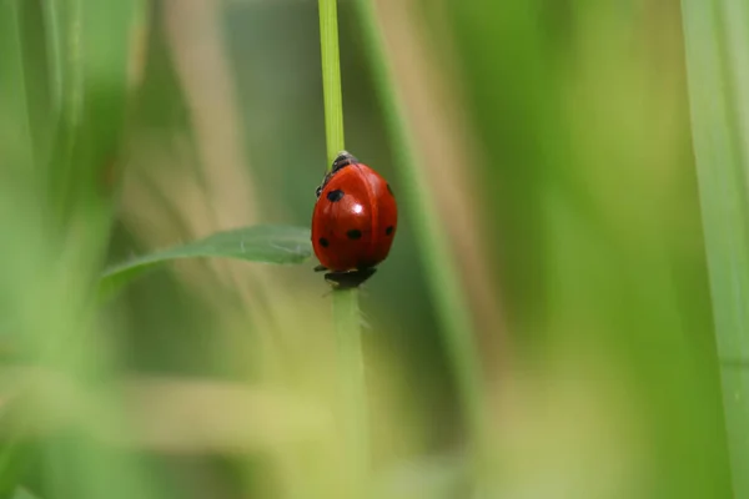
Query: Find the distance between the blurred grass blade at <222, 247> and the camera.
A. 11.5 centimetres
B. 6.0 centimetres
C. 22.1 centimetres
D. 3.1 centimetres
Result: B
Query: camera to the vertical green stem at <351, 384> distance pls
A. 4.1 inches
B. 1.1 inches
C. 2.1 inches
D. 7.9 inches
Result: C
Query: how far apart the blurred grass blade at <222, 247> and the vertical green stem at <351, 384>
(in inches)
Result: 0.5 inches.
